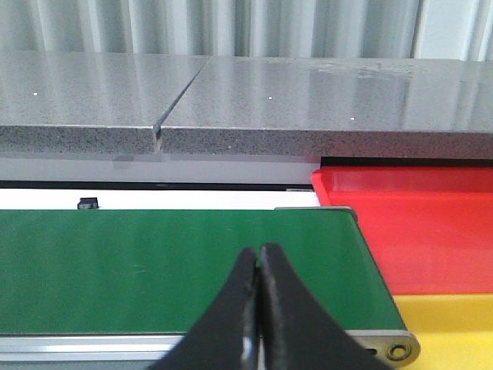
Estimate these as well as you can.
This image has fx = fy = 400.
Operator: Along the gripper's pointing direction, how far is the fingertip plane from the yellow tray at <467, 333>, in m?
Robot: ~0.157 metres
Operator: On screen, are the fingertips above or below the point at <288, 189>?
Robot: below
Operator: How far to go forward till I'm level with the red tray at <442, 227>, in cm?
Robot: ~32.2 centimetres
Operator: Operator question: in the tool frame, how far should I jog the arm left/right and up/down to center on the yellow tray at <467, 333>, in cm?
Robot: right by 16.6 centimetres; down by 16.6 centimetres
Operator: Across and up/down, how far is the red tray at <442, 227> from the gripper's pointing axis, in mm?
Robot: right by 217 millimetres; down by 163 millimetres
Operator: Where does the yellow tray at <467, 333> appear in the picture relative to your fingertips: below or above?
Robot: below
